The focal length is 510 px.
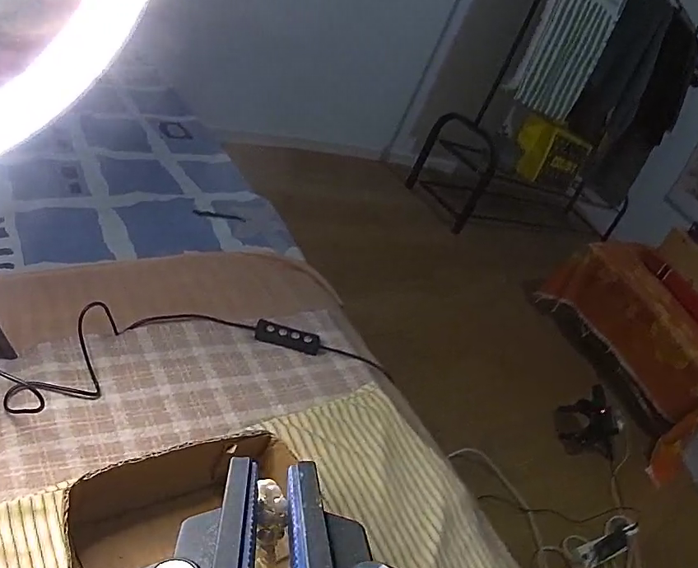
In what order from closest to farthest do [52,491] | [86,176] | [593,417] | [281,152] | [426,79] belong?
[52,491] → [86,176] → [593,417] → [281,152] → [426,79]

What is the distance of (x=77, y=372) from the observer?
0.399 m

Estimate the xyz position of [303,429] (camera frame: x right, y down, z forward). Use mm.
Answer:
(-40, 132, 450)

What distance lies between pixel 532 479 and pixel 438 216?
1.165 m

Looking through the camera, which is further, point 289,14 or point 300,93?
point 300,93

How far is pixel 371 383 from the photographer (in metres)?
0.532

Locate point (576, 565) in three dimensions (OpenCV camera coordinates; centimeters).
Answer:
(48.8, 54.3, 84.3)

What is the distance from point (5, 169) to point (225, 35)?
1090mm

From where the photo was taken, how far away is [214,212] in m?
0.731

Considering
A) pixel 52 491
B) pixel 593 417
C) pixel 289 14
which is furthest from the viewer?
pixel 289 14

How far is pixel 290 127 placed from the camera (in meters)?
1.900

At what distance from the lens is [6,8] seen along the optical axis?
0.613 feet

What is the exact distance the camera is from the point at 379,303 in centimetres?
131.7

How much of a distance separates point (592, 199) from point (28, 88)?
8.905ft

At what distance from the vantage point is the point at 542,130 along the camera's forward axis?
200.0 centimetres

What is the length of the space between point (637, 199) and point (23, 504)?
3.370 m

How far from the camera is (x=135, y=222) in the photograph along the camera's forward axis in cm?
63.4

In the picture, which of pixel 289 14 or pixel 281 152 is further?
pixel 281 152

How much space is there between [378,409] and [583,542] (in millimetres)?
765

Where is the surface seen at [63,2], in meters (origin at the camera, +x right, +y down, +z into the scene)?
(-0.138, -0.152, 0.203)

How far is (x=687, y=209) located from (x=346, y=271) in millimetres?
2454

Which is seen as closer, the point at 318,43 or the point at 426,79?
the point at 318,43

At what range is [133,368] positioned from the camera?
42.9 cm
